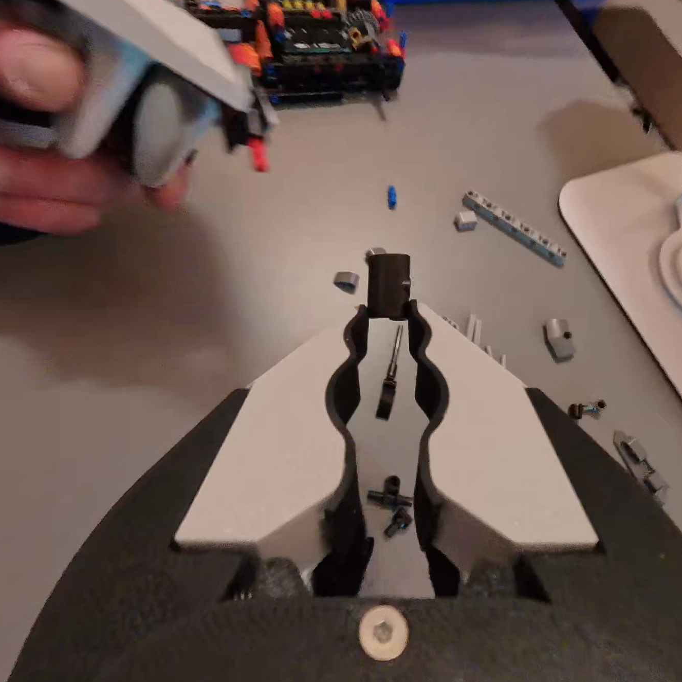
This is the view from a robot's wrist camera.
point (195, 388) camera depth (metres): 0.23
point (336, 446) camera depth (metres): 0.08
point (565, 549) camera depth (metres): 0.06
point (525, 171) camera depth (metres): 0.31
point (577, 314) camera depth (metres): 0.27
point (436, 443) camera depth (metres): 0.08
